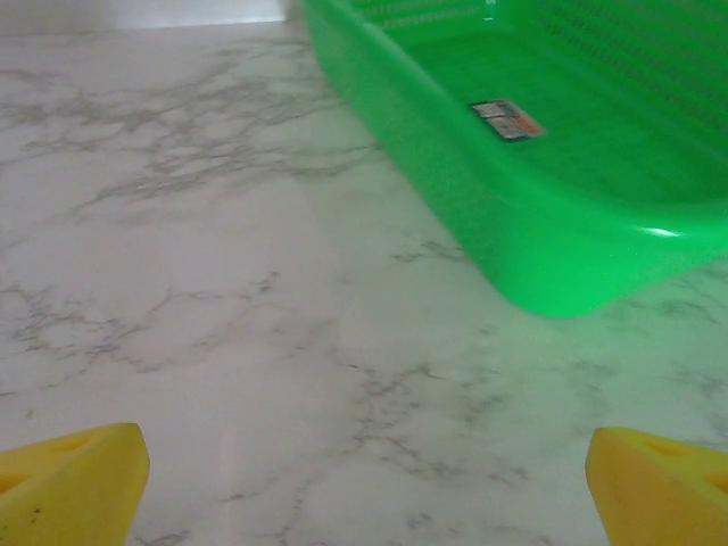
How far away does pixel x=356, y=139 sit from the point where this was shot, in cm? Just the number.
31.7
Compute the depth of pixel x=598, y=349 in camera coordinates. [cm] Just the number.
20.6
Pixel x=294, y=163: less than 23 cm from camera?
No
